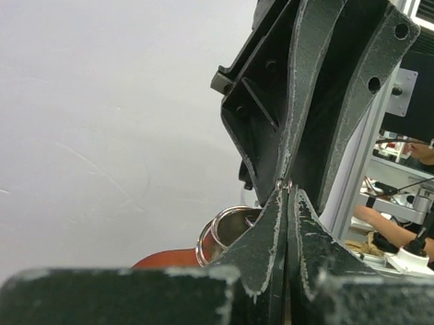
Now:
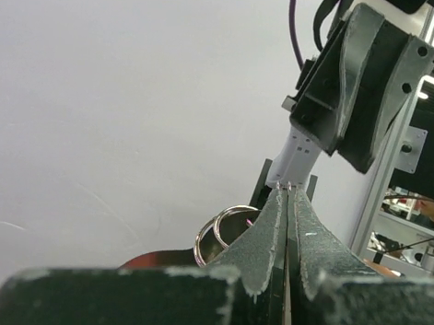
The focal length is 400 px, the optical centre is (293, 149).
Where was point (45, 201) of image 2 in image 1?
[27, 163]
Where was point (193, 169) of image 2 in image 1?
[179, 123]
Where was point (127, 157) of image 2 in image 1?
[109, 114]
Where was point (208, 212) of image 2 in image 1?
[198, 165]
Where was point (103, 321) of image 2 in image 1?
on the gripper
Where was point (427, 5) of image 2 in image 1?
moved
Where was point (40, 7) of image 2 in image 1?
out of view
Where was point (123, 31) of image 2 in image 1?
out of view
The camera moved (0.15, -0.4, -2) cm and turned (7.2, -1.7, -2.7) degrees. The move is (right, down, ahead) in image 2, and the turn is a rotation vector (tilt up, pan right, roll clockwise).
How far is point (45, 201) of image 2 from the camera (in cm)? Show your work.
Same point in image 1: (27, 163)
Lens distortion: small
With the camera's turn undone = (27, 163) rotated by (-7.2, 1.7, 2.7) degrees = (40, 201)
Shift in x = 40 − 45 = -5 px, too small to triangulate
Depth by eye ≈ 74.2 cm
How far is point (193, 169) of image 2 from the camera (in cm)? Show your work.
Same point in image 1: (179, 123)
Lens distortion: small
With the camera's turn undone = (179, 123) rotated by (-7.2, 1.7, 2.7) degrees = (192, 168)
Shift in x = 192 − 193 = -1 px, too small to triangulate
Depth by eye ≈ 79.6 cm
